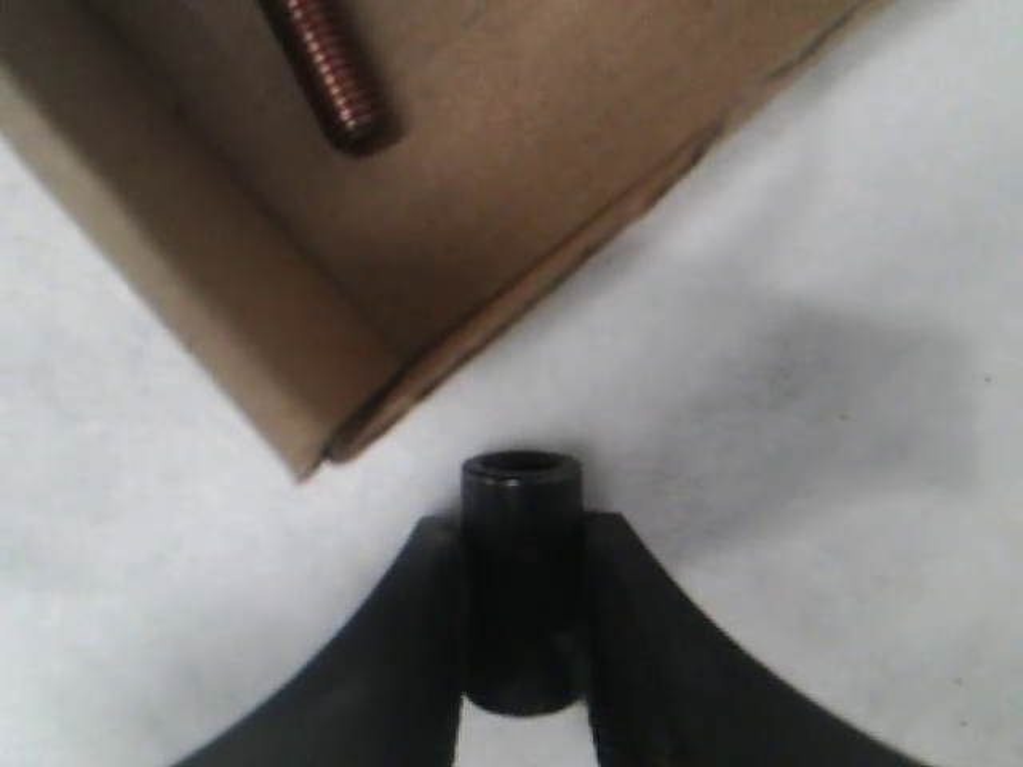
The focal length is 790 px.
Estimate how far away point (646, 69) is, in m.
0.12
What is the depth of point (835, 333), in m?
0.13
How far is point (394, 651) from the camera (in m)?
0.08
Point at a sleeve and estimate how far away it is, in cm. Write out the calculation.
Position in the image: (520, 614)
Opposite edges: (522, 451), (527, 714)
Apparent size = √((527 - 522)² + (714 - 451)²) = 263 px
Real size ≈ 3.7 cm
Depth = focal length × real size / apparent size = 790 × 3.7 / 263 = 11.1 cm
